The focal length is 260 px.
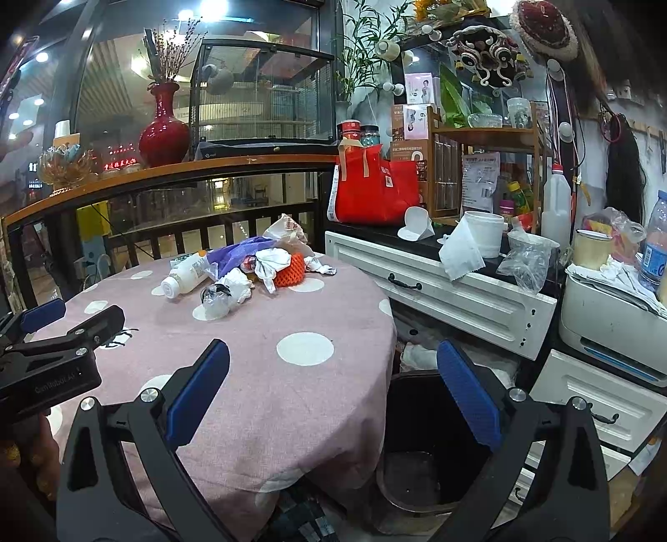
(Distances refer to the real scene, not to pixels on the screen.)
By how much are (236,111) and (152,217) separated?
0.745 metres

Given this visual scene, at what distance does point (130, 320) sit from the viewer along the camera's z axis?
0.343 meters

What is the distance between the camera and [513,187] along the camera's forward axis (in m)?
0.597

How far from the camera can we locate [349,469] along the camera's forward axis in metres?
0.228

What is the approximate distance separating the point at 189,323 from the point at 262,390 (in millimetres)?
195

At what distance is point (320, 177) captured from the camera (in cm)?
144.7

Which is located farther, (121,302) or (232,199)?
(232,199)

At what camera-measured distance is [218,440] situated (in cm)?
16.9

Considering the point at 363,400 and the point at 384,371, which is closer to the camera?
the point at 363,400

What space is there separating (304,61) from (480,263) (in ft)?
3.514

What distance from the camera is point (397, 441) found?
52.6 centimetres

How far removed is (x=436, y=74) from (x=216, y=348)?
1.143 meters

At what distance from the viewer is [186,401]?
69 millimetres

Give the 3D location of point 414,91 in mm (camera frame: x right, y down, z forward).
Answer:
(314, -701, 794)

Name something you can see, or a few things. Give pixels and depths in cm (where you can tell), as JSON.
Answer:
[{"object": "bottle", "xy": [184, 278], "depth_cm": 43.0}, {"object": "white printer", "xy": [613, 324]}, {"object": "white drawer cabinet", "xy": [458, 296], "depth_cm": 54.3}, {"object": "black trash bin", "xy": [421, 458], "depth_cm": 49.0}, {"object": "orange net", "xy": [289, 272]}, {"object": "red bag", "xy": [375, 192], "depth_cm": 74.8}]

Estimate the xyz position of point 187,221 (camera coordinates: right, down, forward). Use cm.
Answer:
(-75.7, -25.3, 115.8)

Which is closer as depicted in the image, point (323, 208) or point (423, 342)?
point (423, 342)

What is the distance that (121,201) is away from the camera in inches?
40.44
